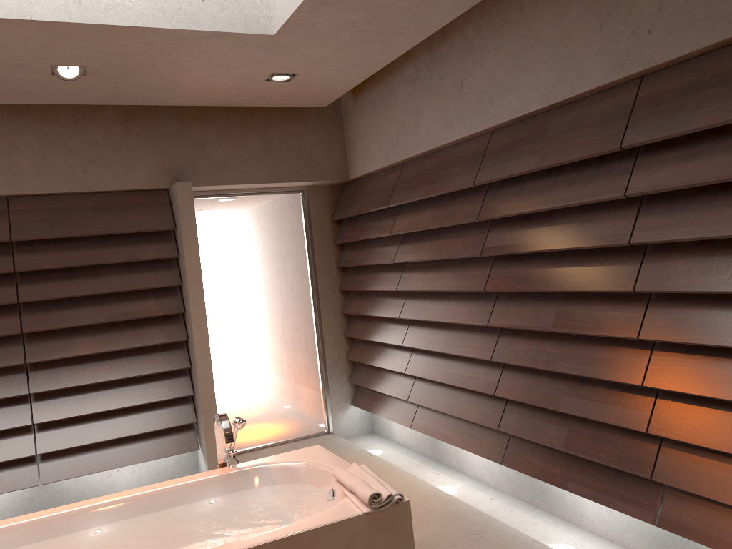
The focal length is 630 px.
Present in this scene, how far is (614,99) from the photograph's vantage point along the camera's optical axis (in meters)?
2.65

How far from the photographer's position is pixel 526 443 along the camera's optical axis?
3325mm

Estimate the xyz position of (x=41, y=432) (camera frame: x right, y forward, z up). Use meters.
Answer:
(-2.03, 3.97, -0.99)

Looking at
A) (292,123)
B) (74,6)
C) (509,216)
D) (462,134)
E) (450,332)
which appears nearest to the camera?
(74,6)

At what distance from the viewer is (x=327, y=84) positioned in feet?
13.2

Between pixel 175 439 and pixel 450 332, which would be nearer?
pixel 450 332

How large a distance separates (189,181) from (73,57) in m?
1.20

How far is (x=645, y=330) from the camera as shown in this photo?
8.21 feet

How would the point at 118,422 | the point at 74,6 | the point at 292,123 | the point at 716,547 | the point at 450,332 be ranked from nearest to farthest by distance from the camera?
the point at 716,547
the point at 74,6
the point at 450,332
the point at 118,422
the point at 292,123

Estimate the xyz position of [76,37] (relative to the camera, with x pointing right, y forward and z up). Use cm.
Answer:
(-130, 284, 106)

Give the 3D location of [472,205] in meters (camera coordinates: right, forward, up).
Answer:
(0.58, 3.49, 0.38)

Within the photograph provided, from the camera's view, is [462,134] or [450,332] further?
[450,332]

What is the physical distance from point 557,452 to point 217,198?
9.90 ft

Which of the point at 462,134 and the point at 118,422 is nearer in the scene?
the point at 462,134

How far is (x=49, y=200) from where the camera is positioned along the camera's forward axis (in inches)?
161

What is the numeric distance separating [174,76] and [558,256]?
2.30 m

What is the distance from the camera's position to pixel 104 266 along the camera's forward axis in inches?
165

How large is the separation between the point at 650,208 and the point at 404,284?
6.37 ft

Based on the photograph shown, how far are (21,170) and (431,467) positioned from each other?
129 inches

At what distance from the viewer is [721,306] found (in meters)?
2.26

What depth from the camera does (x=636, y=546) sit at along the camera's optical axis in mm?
2866

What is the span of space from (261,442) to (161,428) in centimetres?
91

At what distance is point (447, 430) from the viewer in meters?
3.95
